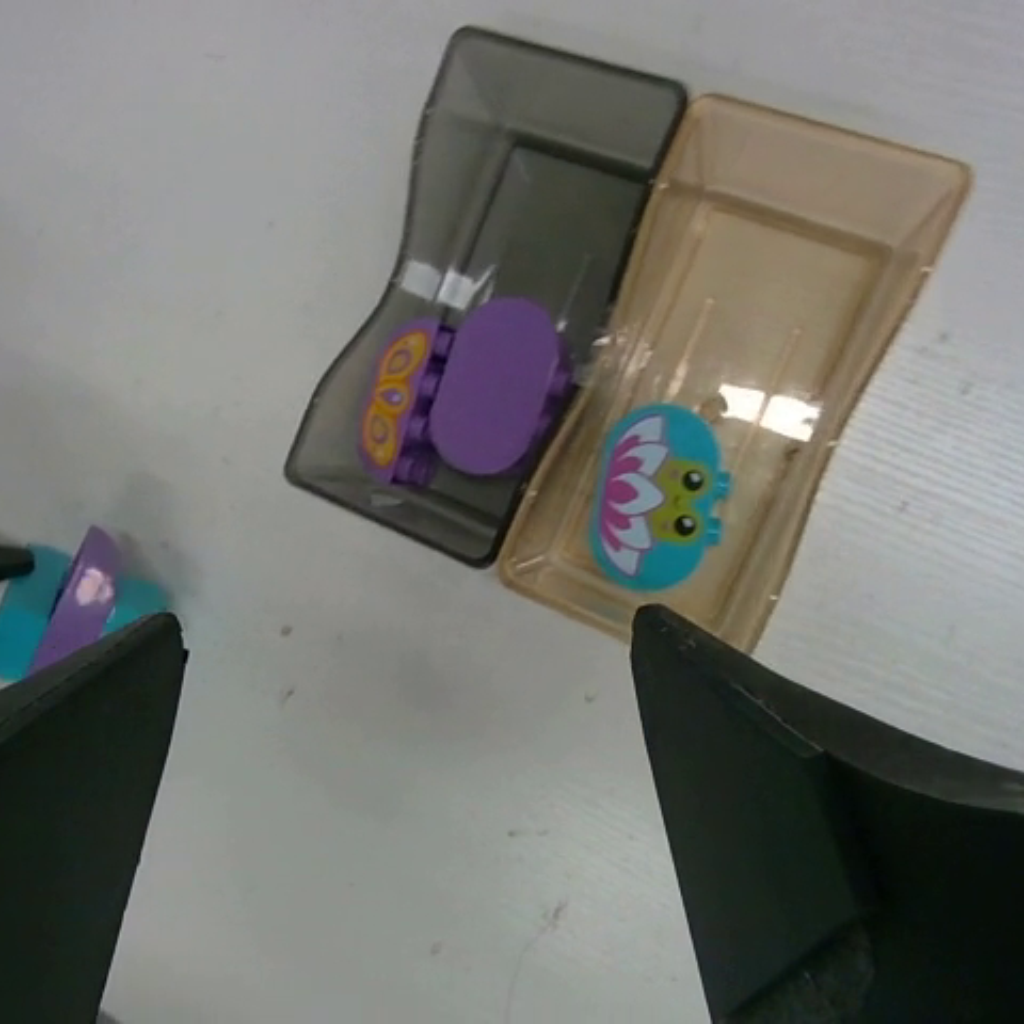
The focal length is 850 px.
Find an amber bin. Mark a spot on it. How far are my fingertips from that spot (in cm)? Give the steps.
Where the fingertips would meet: at (405, 627), depth ~ 14.9 cm
Amber bin: at (794, 233), depth ~ 29.7 cm
Ahead = object depth - fingertip depth = 29.7 - 14.9 = 14.8 cm
Right of the fingertips ~ 13.3 cm
Down from the fingertips ~ -12.0 cm
Straight-line distance = sqrt(ahead**2 + right**2 + down**2) = sqrt(14.8**2 + 13.3**2 + (-12.0)**2) = 23.2 cm
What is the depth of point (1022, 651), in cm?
27.9
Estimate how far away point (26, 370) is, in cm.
39.8
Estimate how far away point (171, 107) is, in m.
0.373
